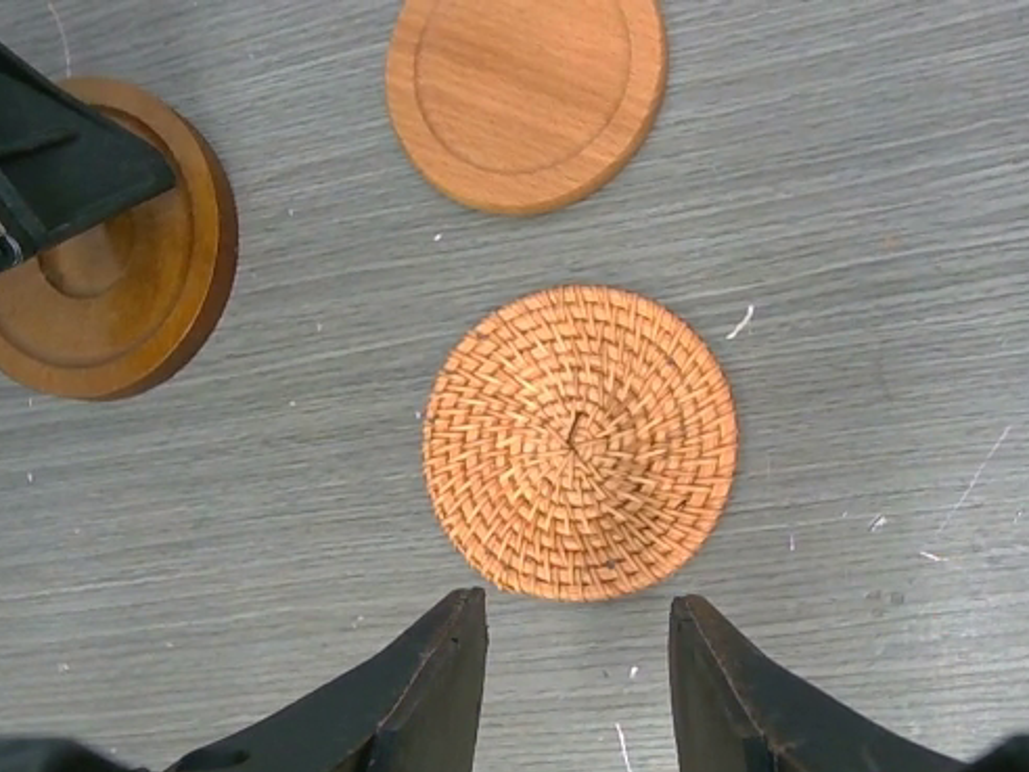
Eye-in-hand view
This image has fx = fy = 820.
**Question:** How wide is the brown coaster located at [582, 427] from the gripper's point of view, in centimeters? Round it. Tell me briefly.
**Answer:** Maybe 10 centimeters.

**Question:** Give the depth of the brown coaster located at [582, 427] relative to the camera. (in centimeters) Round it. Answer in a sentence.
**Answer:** Its depth is about 25 centimeters.

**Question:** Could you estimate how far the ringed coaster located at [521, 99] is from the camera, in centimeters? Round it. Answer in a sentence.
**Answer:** It's about 25 centimeters away.

